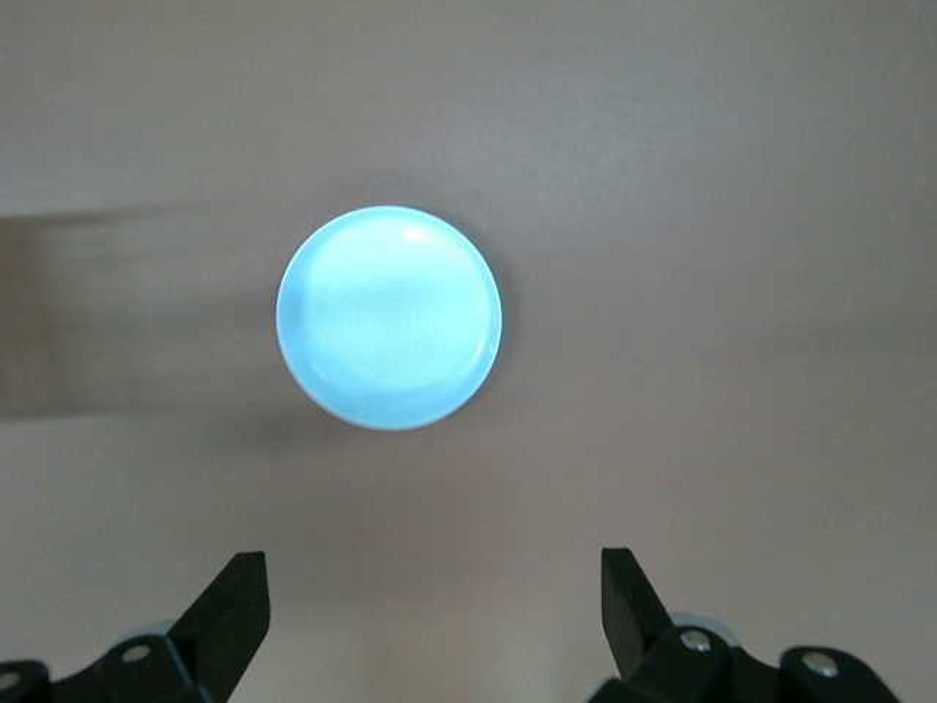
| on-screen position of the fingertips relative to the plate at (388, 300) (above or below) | below |
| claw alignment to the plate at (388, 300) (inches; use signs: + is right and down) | (-2.2, -2.7) |
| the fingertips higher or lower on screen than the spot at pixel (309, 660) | higher |
